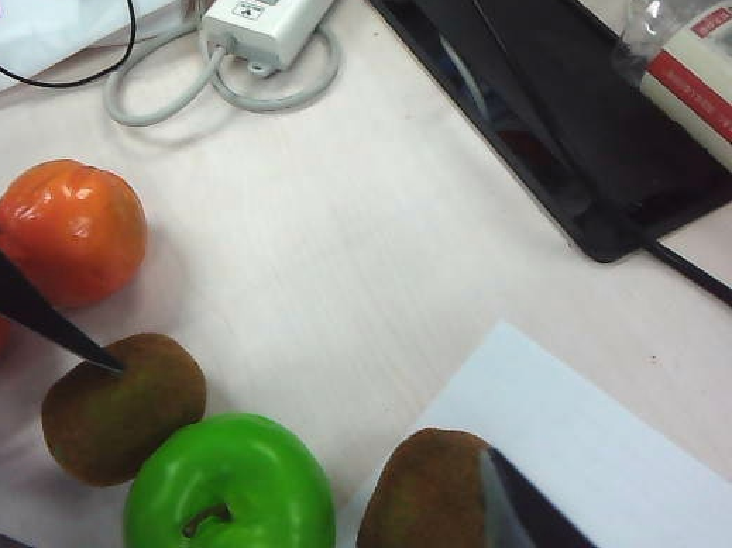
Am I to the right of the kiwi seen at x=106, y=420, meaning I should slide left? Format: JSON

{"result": true}

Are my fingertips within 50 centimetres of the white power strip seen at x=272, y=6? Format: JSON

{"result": true}

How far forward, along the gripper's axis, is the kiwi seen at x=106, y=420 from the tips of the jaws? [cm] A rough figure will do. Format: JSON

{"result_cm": 12}

